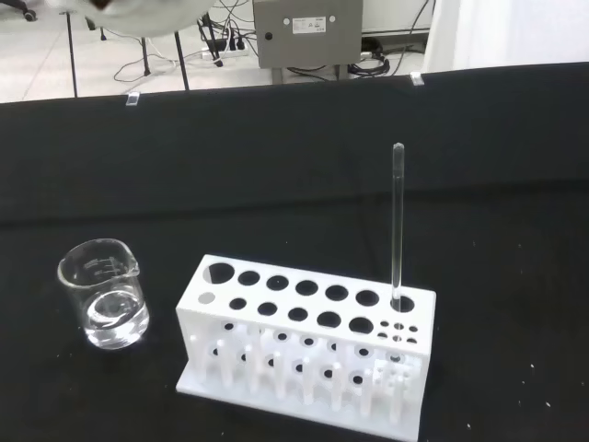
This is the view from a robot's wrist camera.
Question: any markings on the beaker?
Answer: Yes, it has faint printed graduation marks on its side.

Question: Could you work out the distance between the spot near column 396, row 226 and the rack near column 304, row 354?
Answer: 6.5 in

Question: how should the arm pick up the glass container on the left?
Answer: Grip it gently and keep it upright so it doesn't break or spill.

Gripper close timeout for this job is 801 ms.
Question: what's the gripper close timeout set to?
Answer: 801 ms

Question: Depth to the rack near column 304, row 354, please.
Answer: 21.1 in

Question: hey which is further back, the spot near column 396, row 226 or the spot at column 118, row 122
Answer: the spot at column 118, row 122

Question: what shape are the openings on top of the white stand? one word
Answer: Round

